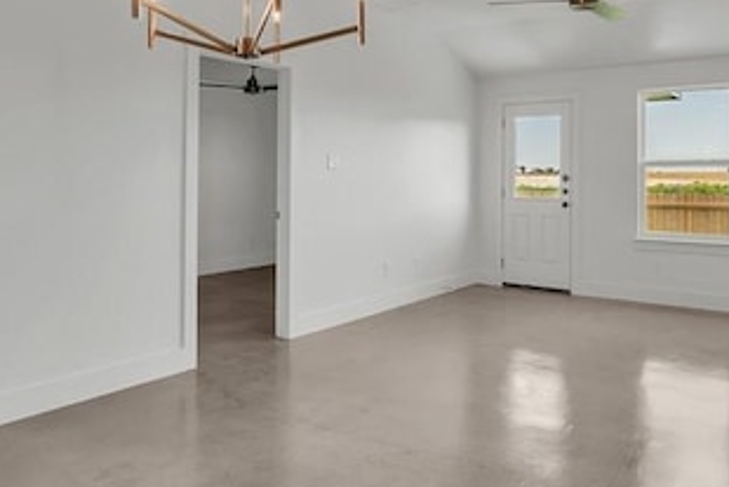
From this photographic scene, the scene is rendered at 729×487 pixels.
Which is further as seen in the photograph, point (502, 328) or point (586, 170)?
point (586, 170)

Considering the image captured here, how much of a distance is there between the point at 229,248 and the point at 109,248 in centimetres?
467

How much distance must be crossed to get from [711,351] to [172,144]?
4014 mm

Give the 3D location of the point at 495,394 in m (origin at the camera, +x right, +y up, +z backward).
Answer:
(0.78, -0.87, -3.89)

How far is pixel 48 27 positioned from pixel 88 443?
2149mm

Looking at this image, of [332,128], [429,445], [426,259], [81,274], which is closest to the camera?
[429,445]

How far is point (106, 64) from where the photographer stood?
3.82m

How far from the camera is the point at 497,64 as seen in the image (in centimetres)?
696

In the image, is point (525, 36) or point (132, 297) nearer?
point (132, 297)

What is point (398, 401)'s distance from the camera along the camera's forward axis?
3.80 meters

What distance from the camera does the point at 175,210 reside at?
4293 mm

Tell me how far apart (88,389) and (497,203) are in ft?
15.9

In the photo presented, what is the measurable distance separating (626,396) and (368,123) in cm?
315

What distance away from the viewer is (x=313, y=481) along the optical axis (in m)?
2.86

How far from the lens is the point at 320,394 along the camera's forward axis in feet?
12.9

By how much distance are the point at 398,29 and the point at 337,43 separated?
0.99 meters

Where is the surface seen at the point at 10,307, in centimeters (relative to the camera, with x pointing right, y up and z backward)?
(-180, -30, -356)

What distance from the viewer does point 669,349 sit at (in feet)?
15.5

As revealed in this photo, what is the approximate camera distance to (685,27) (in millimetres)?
5371

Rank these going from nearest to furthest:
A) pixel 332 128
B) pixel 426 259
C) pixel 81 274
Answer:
1. pixel 81 274
2. pixel 332 128
3. pixel 426 259

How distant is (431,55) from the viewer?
257 inches

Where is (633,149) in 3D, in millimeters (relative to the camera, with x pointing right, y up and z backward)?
(2770, 974, -6419)

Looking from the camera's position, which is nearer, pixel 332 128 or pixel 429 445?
pixel 429 445
